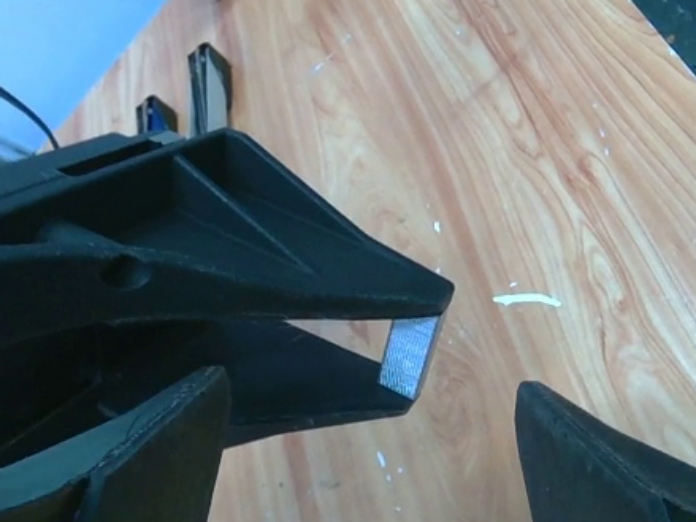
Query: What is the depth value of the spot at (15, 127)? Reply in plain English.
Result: The z-distance from the camera to the spot at (15, 127) is 34.3 inches.
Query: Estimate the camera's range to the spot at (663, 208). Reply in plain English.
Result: The spot at (663, 208) lies at roughly 10.2 inches from the camera.
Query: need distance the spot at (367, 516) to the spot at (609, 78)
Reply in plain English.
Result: Measured point to point, the spot at (367, 516) and the spot at (609, 78) are 9.6 inches apart.
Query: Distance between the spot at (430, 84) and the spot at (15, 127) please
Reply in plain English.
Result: The vector from the spot at (430, 84) to the spot at (15, 127) has a length of 27.7 inches.
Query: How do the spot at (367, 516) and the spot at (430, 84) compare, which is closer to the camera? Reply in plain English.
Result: Of the spot at (430, 84) and the spot at (367, 516), the one nearer the lens is the spot at (367, 516).
